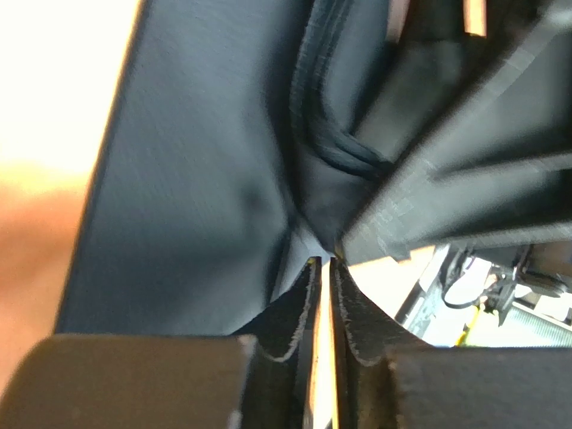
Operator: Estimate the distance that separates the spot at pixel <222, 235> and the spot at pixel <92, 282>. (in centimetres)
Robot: 4.0
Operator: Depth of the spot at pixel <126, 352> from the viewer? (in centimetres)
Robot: 3.4
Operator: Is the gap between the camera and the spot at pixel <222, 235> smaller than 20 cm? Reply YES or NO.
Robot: YES
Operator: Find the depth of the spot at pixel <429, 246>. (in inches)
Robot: 4.9
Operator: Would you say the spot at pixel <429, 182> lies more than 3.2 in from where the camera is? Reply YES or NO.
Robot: YES
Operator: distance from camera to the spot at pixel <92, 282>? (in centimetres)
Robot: 9.6
